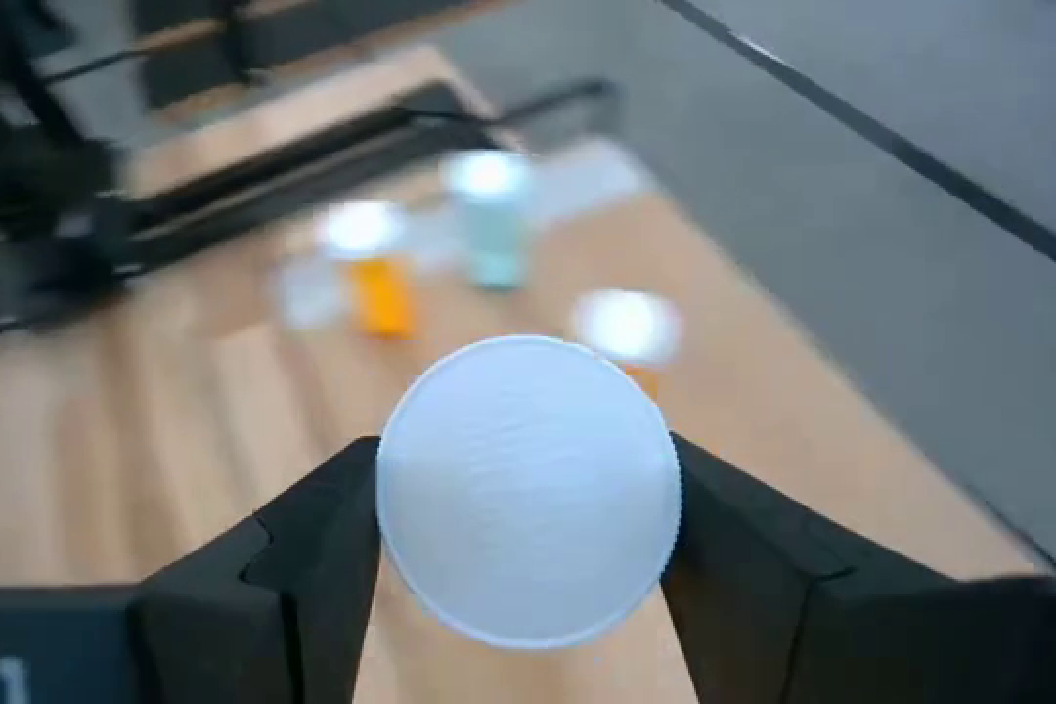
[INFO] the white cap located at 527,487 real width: 0.04 m
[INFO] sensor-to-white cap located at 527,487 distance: 0.09 m
